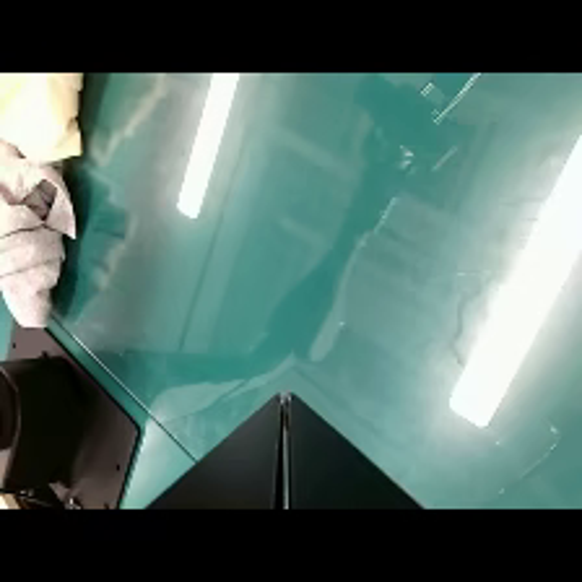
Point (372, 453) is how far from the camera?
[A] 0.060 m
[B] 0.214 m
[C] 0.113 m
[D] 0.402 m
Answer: D
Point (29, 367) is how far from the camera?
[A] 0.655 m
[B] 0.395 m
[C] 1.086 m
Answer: A
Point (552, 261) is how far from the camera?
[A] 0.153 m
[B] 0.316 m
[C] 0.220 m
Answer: B
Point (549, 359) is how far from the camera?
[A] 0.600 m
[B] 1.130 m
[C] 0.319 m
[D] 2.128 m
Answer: C
